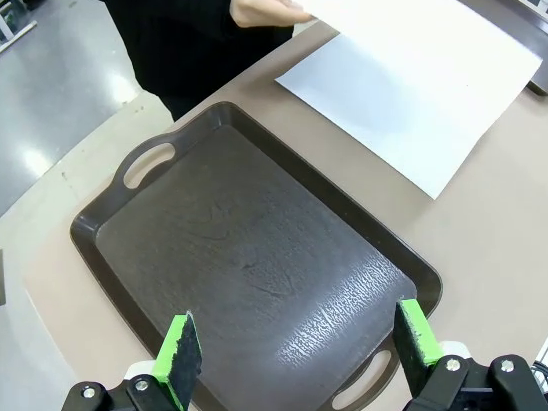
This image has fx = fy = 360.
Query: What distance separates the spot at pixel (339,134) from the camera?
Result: It's roughly 47.3 cm from the lens.
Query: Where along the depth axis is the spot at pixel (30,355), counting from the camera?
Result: It's about 121.6 cm away.
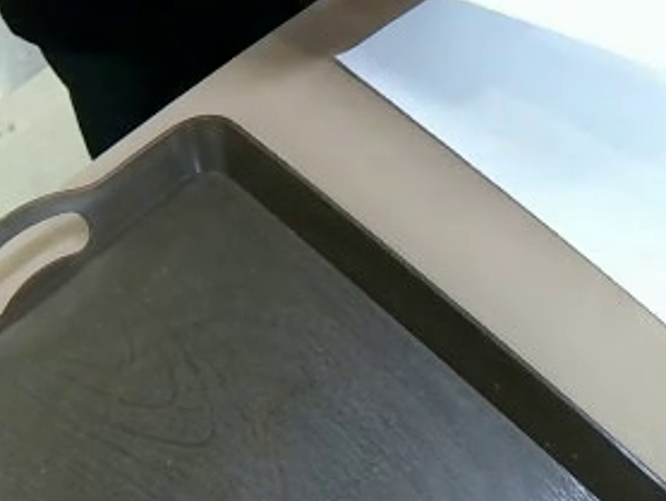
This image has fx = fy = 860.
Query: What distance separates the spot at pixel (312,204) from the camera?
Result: It's roughly 46.3 cm from the lens.
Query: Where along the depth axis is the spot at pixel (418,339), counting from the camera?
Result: It's about 42.6 cm away.
